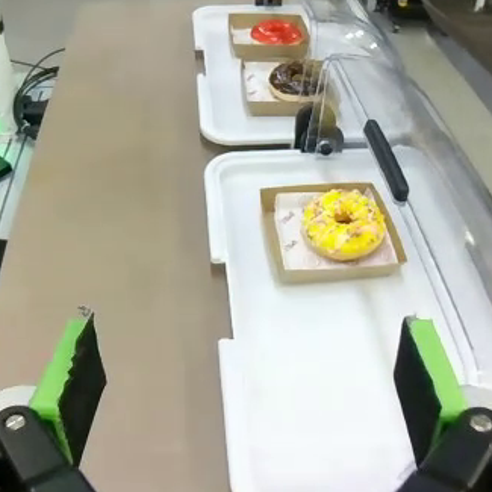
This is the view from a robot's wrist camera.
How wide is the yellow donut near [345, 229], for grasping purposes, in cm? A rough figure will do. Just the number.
9

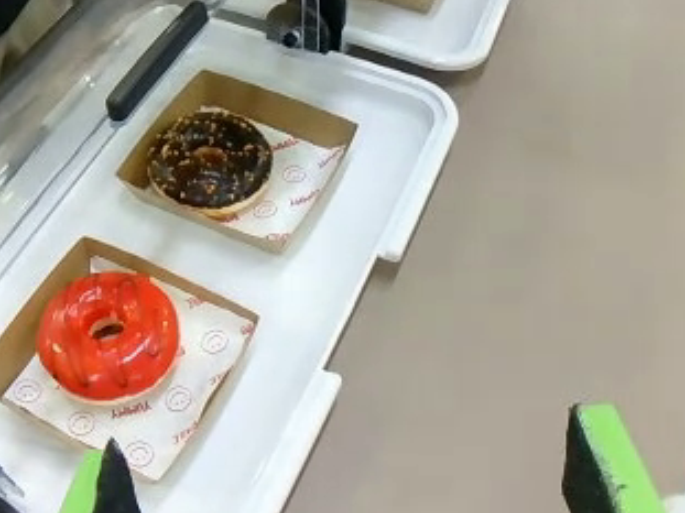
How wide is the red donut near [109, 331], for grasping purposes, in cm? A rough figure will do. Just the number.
9

